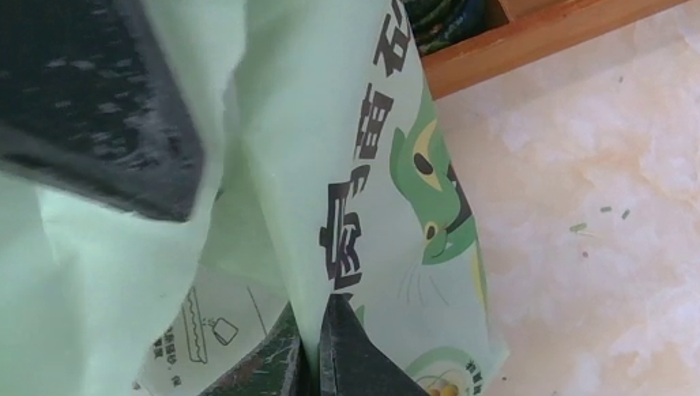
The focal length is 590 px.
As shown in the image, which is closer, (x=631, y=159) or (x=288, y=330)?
(x=288, y=330)

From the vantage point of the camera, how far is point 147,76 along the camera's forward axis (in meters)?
0.078

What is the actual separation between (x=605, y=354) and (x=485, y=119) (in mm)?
134

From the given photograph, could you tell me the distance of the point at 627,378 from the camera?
0.934 feet

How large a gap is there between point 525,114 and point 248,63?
0.234 meters

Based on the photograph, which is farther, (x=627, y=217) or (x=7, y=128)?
(x=627, y=217)

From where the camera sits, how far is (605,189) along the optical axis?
1.011 ft

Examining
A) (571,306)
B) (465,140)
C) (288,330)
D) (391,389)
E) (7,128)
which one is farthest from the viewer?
(465,140)

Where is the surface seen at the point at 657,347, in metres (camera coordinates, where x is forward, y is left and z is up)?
(0.288, -0.151, -0.074)

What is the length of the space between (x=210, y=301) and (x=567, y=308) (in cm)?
19.4

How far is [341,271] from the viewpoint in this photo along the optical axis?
134 millimetres

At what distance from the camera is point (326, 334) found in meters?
0.111

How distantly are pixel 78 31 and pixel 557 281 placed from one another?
272 millimetres

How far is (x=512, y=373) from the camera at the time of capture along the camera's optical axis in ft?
0.934

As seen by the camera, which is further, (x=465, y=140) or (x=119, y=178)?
(x=465, y=140)

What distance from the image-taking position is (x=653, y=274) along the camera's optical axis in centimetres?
29.7

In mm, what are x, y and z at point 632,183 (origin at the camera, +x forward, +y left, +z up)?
(309, -147, 8)

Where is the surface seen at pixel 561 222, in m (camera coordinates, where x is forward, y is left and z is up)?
(0.304, -0.109, -0.013)

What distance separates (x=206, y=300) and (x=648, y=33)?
0.288 m

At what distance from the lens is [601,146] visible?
1.031ft

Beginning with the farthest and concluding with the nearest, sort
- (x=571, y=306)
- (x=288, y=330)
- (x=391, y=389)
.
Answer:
(x=571, y=306), (x=288, y=330), (x=391, y=389)

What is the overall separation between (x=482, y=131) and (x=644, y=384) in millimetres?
149

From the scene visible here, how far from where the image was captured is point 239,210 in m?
0.122
